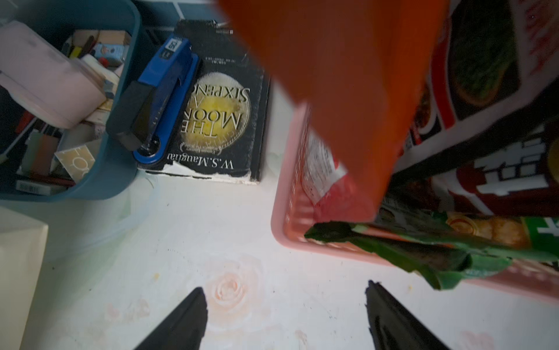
the blue stapler near x=142, y=120 major axis length = 0.143 meters
the blue stapler near x=142, y=120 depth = 0.202 meters
the black book near x=214, y=150 distance from the blue stapler near x=142, y=120 = 0.077 meters
